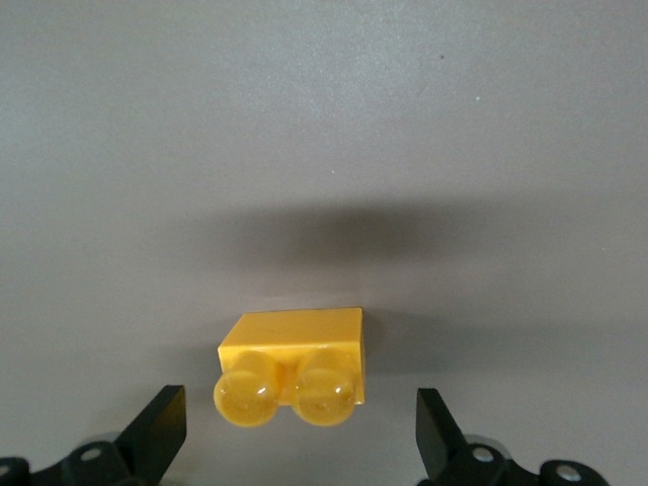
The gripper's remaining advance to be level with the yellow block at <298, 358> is 0.3 in.
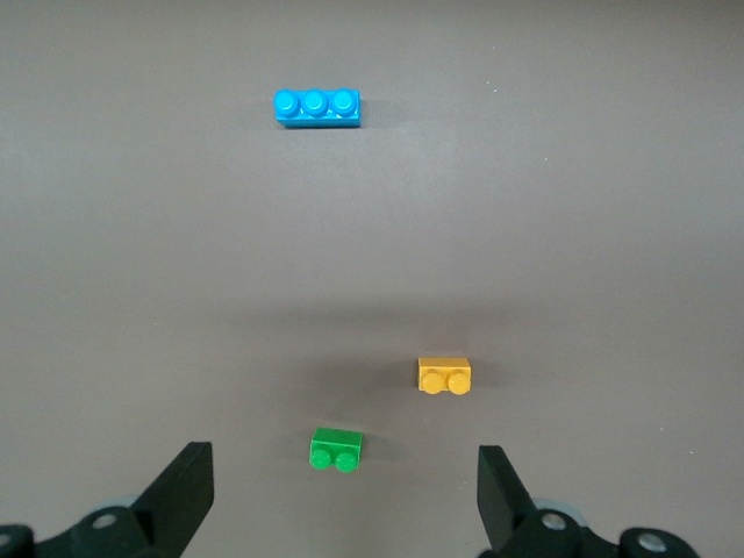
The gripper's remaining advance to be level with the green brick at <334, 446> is 15.2 in.
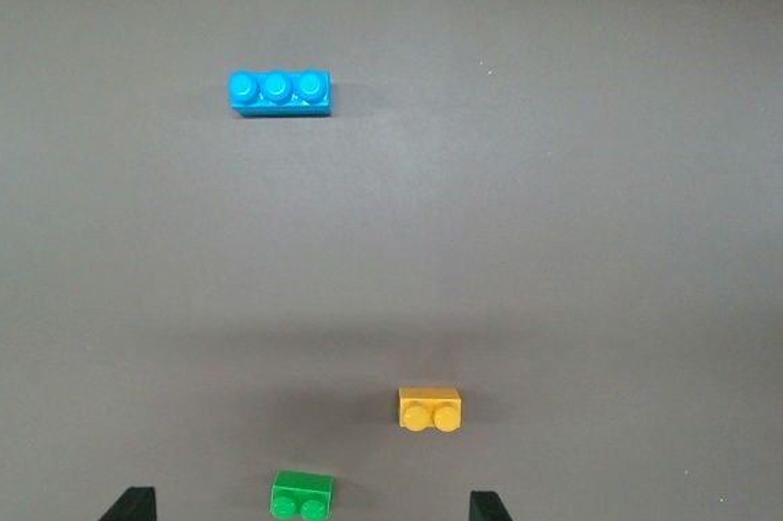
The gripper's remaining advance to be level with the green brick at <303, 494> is 15.1 in.
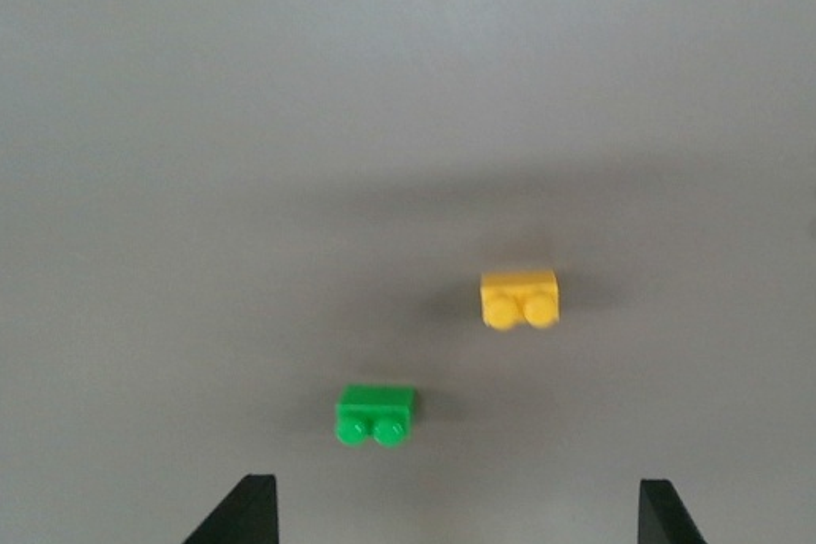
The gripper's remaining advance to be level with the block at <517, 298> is 13.4 in.
